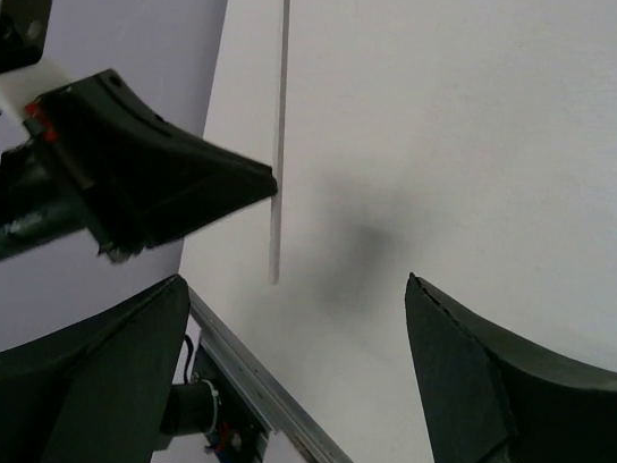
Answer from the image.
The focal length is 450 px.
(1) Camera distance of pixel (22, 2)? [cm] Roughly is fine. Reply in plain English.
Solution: The depth of pixel (22, 2) is 22cm.
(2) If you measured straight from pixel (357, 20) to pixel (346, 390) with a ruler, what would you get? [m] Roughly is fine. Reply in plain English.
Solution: The distance separating pixel (357, 20) and pixel (346, 390) is roughly 0.34m.
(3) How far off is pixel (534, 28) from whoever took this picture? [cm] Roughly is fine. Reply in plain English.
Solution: Pixel (534, 28) sits 27cm from the camera.
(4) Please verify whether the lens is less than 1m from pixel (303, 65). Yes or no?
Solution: Yes
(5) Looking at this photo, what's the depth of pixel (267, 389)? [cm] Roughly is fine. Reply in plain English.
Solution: Relative to the camera, pixel (267, 389) sits at a depth of 49cm.
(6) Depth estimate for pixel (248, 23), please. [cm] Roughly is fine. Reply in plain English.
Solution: The z-distance from the camera to pixel (248, 23) is 65cm.
